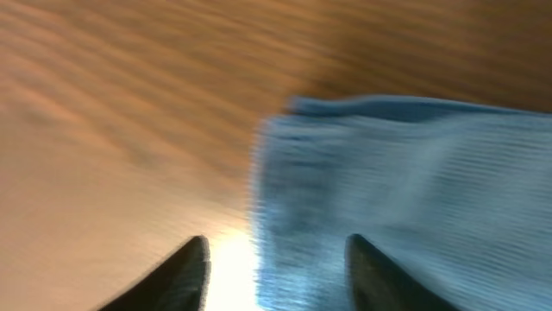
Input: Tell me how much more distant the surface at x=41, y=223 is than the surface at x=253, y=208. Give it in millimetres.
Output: The extra depth of the surface at x=41, y=223 over the surface at x=253, y=208 is 28 mm.
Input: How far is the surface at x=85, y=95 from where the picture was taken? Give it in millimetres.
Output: The camera is separated from the surface at x=85, y=95 by 166 mm.
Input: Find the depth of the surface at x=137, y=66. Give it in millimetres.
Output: The surface at x=137, y=66 sits 158 mm from the camera.
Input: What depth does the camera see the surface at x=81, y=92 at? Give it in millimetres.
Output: The distance from the camera to the surface at x=81, y=92 is 166 mm.
